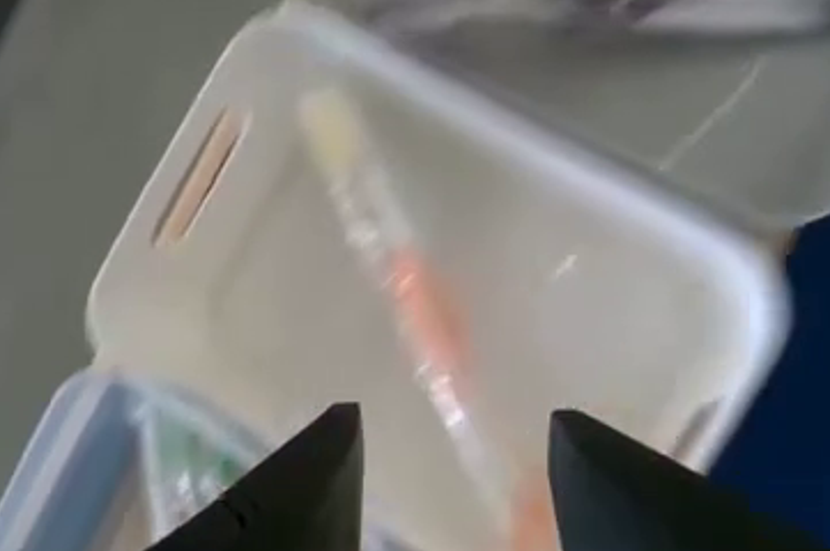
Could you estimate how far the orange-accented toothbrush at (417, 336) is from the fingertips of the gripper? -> The gap is 15.8 cm.
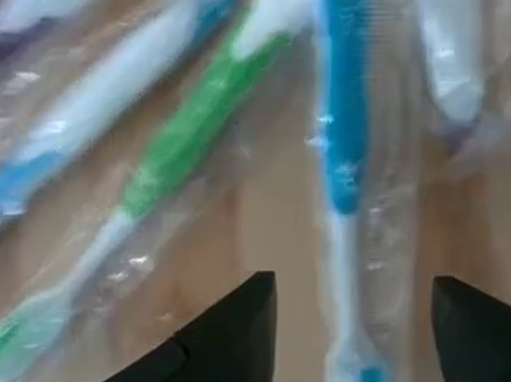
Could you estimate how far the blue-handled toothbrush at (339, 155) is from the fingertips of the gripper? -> The gap is 3.3 cm.
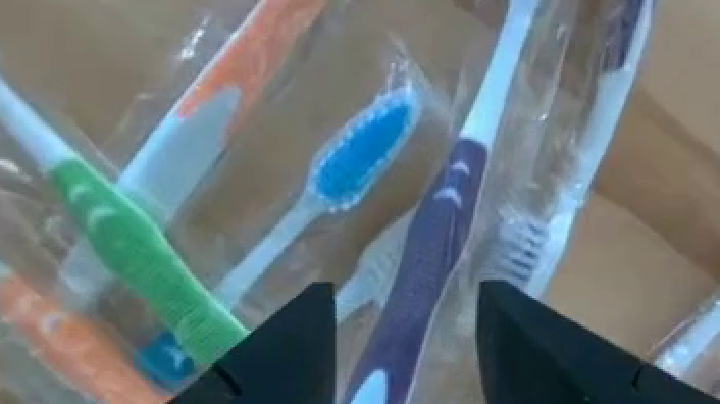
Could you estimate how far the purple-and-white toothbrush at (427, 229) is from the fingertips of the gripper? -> The gap is 3.0 cm.
